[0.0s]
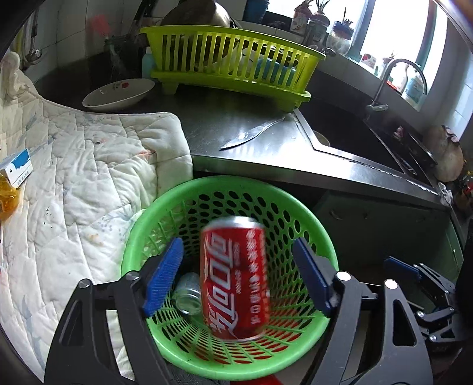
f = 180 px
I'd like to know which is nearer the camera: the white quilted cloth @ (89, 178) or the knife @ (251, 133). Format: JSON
{"answer": "white quilted cloth"}

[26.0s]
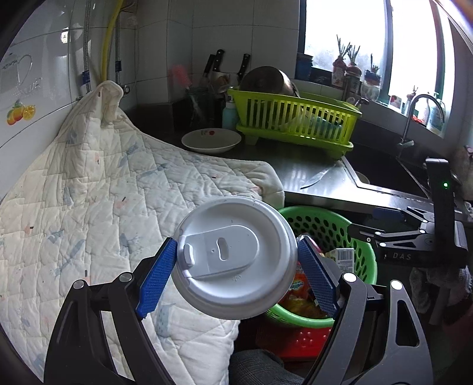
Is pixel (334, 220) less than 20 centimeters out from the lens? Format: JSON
{"answer": false}

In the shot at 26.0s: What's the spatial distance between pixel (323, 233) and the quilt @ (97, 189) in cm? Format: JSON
{"answer_cm": 57.1}

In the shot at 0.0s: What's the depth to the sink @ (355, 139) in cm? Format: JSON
{"answer_cm": 62.3}

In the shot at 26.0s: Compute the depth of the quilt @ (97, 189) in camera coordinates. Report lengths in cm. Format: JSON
{"answer_cm": 35.0}

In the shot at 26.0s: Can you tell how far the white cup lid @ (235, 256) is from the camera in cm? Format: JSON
{"answer_cm": 10.8}

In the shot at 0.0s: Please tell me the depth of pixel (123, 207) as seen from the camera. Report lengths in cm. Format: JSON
{"answer_cm": 17.2}

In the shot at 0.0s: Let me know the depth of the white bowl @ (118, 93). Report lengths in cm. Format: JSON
{"answer_cm": 34.6}

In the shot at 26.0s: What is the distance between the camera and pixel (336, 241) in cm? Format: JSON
{"answer_cm": 39.1}

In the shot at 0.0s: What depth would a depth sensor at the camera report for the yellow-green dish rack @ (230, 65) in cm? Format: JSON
{"answer_cm": 33.3}

